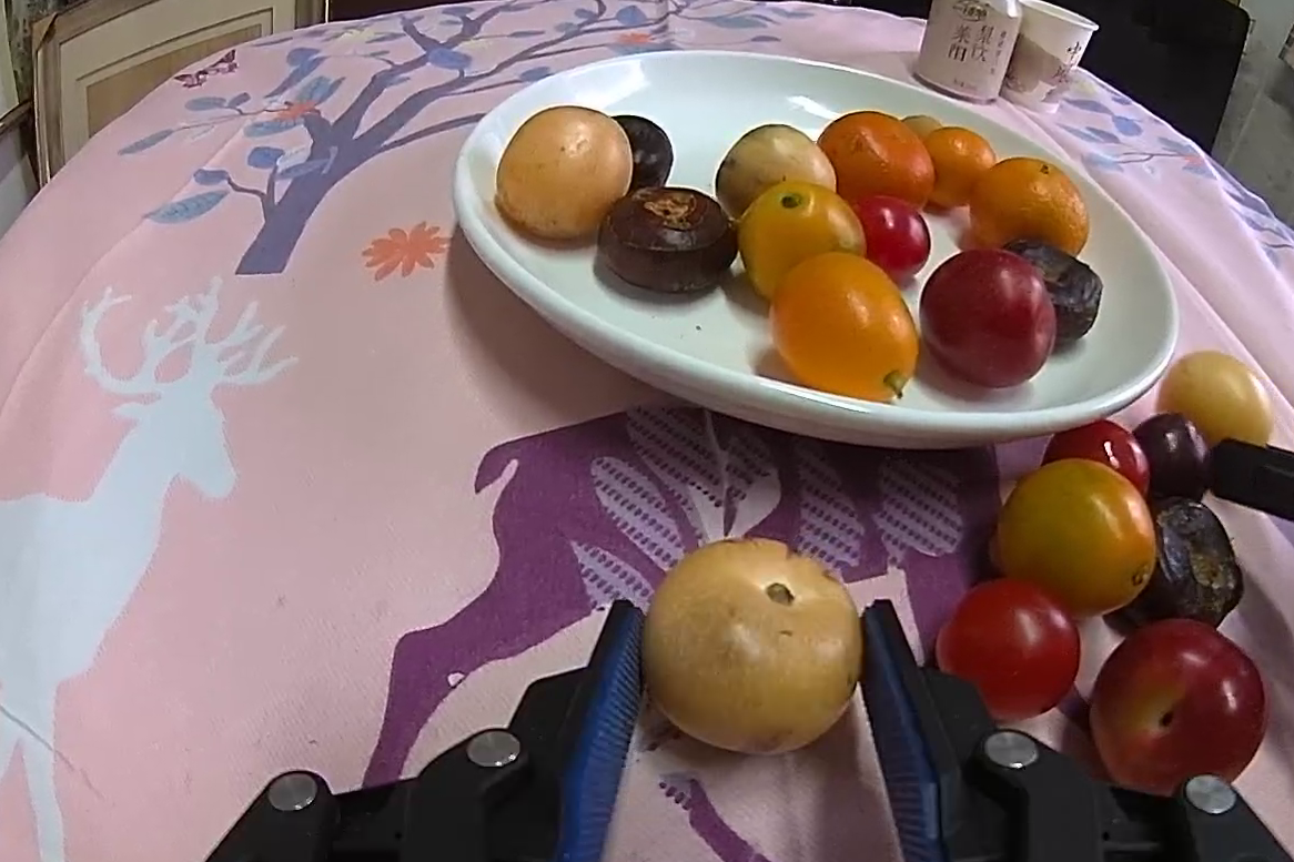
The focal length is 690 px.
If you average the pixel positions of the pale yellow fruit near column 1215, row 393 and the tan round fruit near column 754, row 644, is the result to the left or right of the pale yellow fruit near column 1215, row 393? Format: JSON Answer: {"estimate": "left"}
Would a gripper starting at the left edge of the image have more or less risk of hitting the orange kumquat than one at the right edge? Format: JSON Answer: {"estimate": "less"}
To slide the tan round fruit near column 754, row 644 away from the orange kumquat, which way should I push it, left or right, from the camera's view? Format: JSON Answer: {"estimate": "left"}
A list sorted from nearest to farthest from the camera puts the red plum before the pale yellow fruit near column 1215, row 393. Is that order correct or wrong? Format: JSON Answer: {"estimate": "correct"}
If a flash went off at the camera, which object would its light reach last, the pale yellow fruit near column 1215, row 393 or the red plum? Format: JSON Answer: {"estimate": "the pale yellow fruit"}
